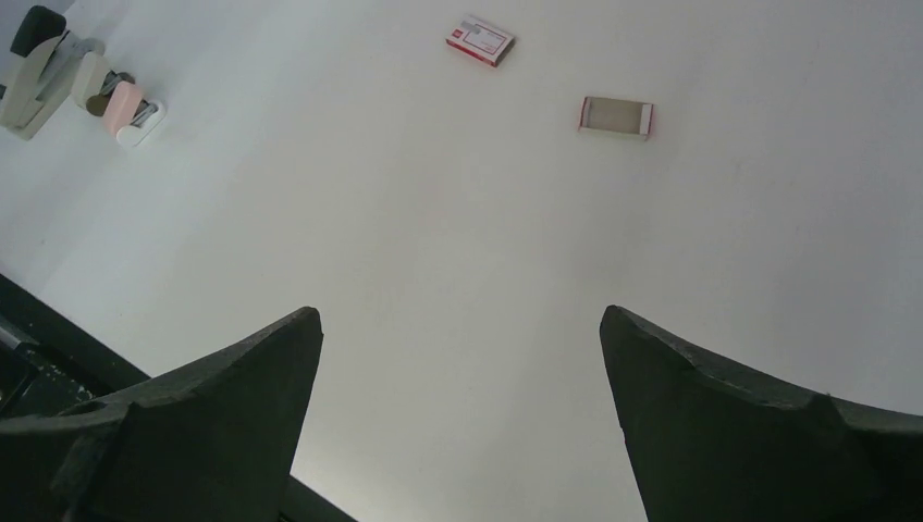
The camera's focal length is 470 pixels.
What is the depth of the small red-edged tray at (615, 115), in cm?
45.7
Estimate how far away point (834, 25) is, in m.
0.484
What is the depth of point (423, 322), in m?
0.429
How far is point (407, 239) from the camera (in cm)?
45.8
